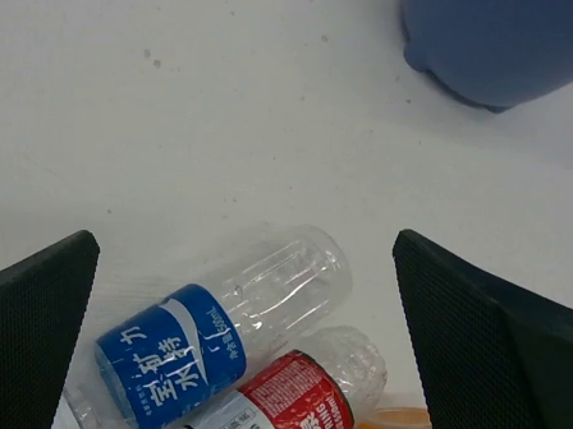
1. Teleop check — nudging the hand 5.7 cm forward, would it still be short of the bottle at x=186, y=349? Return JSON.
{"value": false}
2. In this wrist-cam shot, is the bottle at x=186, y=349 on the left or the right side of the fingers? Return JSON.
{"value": "left"}
